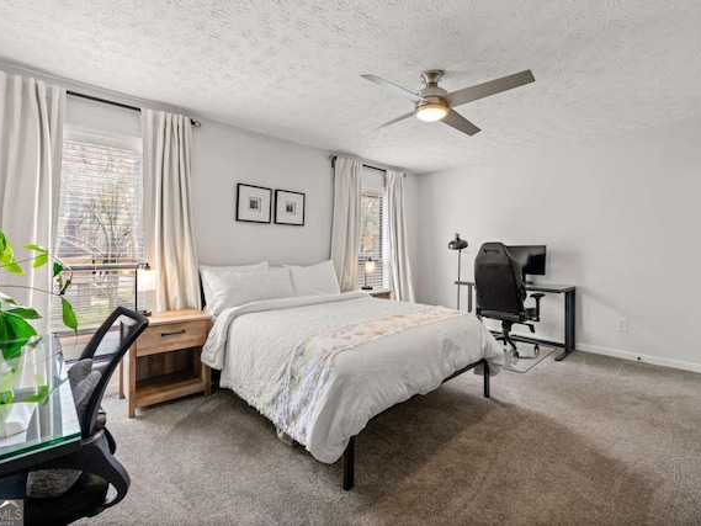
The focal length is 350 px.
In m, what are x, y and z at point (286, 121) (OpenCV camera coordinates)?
(-0.63, -1.38, 3.36)

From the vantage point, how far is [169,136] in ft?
9.71

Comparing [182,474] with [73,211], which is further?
[73,211]

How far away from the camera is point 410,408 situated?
2.57 metres

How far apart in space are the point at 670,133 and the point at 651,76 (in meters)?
1.51

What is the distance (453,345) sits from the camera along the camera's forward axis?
2.32 metres

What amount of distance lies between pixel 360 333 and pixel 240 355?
0.88m

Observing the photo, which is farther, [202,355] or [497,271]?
[497,271]

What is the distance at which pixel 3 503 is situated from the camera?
905 mm

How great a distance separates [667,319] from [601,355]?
2.32 feet

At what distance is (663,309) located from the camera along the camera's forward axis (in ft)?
12.0

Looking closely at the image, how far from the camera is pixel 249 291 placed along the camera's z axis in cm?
299

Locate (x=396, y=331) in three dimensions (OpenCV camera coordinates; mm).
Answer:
(273, 420, 2117)

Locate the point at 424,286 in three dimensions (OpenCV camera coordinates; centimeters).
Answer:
(119, 38, 569)

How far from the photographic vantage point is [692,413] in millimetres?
2582

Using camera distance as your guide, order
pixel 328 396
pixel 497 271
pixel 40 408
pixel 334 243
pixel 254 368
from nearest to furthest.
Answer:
1. pixel 40 408
2. pixel 328 396
3. pixel 254 368
4. pixel 497 271
5. pixel 334 243

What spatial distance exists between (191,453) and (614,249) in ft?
14.8

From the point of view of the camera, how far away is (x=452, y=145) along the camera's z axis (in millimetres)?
4139

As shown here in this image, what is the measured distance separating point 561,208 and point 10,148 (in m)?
5.28

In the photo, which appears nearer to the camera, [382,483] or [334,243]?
[382,483]

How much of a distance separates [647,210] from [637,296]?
0.92 m

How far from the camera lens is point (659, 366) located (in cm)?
364

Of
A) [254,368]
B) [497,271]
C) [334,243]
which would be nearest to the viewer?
[254,368]
